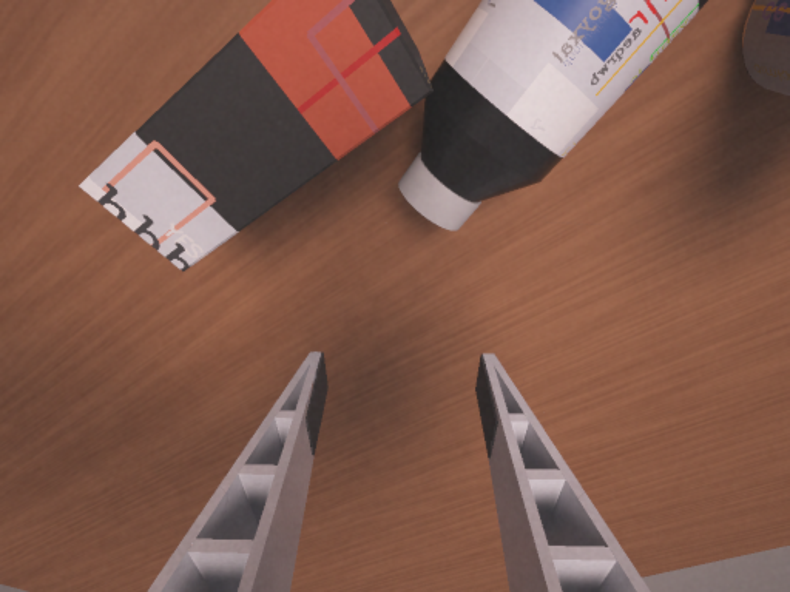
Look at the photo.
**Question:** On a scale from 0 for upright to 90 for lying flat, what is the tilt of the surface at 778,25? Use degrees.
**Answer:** roughly 0°

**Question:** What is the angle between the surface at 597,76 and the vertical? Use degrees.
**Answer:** roughly 74°

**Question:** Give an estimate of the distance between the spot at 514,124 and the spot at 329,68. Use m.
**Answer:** roughly 0.055m

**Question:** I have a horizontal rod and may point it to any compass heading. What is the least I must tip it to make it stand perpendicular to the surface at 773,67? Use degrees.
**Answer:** roughly 0°

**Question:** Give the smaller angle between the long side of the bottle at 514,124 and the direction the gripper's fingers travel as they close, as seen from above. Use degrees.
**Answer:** roughly 56°

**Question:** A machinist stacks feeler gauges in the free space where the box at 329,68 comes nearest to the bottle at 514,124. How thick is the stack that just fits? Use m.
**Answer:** roughly 0.005m

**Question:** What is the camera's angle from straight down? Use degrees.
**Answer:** roughly 38°

